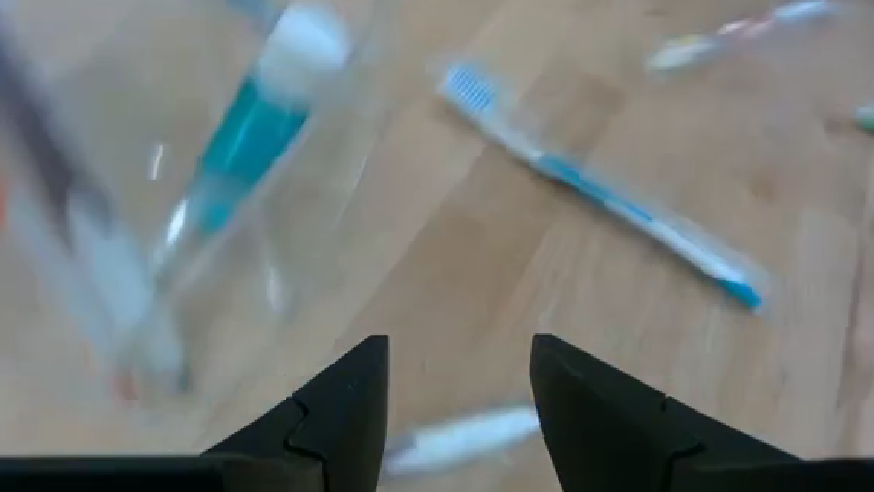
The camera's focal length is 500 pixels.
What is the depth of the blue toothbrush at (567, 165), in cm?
24.1
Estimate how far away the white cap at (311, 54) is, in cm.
13.8
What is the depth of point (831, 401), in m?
0.205
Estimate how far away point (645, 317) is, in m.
0.212
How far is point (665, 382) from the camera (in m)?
0.198
